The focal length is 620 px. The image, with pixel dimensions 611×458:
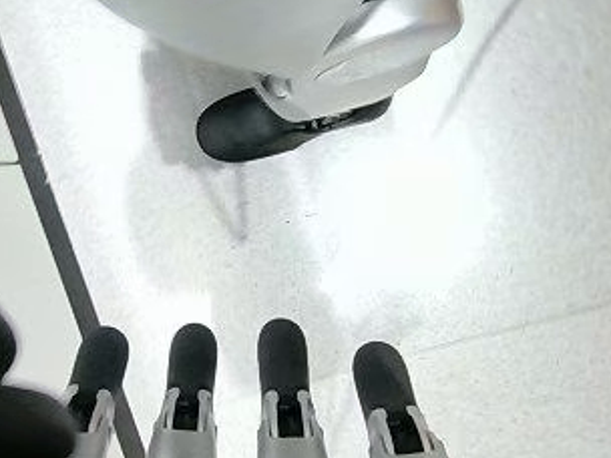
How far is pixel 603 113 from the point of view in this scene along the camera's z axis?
0.616 metres

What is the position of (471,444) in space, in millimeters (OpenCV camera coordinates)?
(156, 210, 656)

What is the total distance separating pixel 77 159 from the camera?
0.598m

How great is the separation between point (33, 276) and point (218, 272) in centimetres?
18.9

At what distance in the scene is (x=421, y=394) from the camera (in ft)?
2.125

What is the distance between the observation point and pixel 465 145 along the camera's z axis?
61.6 cm

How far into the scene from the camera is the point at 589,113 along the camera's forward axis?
61.6cm

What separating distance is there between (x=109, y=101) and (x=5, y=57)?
0.110 meters

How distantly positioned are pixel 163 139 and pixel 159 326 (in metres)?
0.189

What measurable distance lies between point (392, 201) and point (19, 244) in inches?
13.48

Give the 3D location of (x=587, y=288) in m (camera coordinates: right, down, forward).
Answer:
(0.255, 0.055, 0.642)

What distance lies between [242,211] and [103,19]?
0.747ft

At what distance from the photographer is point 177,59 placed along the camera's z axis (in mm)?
589

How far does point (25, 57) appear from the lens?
1.907 feet

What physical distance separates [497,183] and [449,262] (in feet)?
0.277

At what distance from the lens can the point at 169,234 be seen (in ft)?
2.010

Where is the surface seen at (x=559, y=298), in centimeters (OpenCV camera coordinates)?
(23.2, 6.5, 64.2)

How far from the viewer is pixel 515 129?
0.615 m
